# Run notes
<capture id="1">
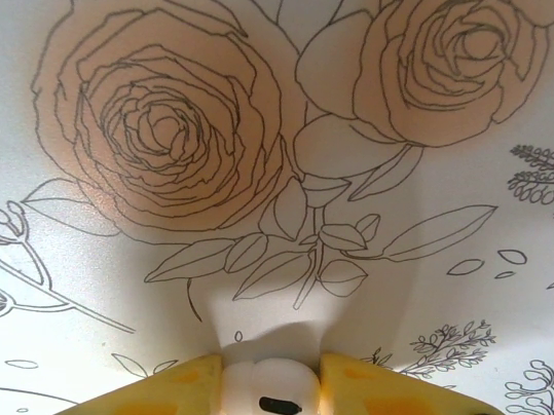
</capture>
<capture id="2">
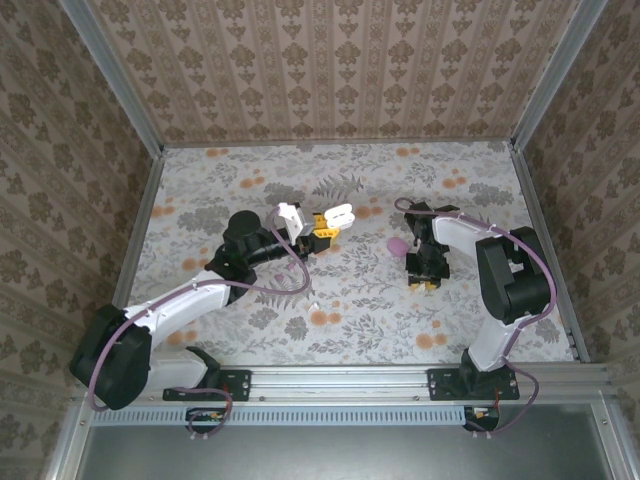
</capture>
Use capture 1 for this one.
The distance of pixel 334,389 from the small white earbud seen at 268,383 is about 0.016 meters.
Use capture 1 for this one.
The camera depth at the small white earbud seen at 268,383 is 0.081 meters.
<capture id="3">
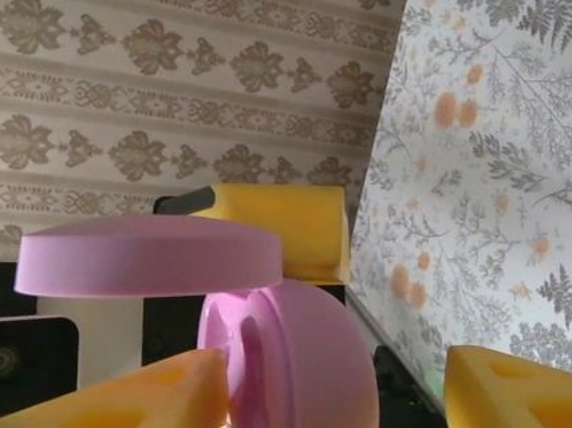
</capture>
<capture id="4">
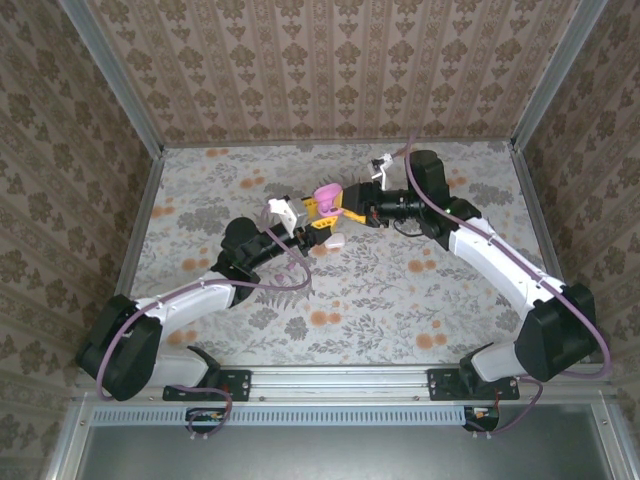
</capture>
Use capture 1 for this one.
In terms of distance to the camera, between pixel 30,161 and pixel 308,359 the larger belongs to pixel 308,359.
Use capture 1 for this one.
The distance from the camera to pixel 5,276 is 0.073 meters.
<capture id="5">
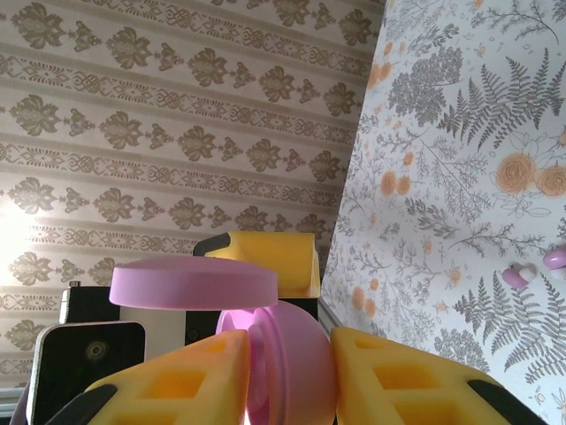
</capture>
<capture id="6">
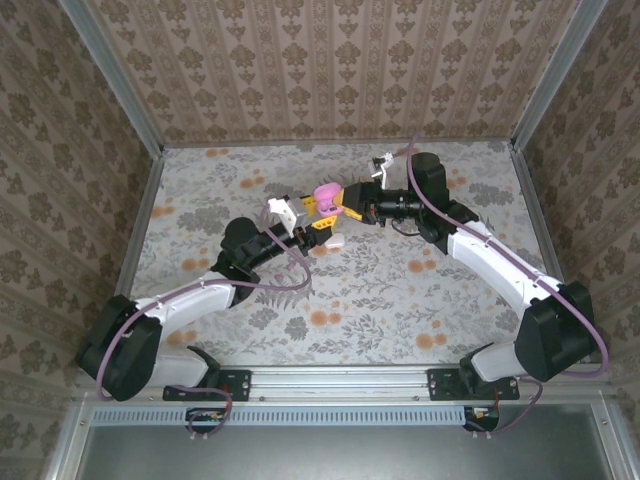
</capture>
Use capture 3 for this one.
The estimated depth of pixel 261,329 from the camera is 0.088 meters.
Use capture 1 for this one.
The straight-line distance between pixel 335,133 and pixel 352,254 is 0.024 meters.
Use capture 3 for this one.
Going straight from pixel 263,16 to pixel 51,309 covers 0.581 meters.
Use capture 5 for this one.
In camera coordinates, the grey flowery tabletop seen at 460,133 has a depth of 0.419 meters.
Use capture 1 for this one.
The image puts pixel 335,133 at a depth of 0.061 meters.
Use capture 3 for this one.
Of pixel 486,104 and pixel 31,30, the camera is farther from pixel 31,30.
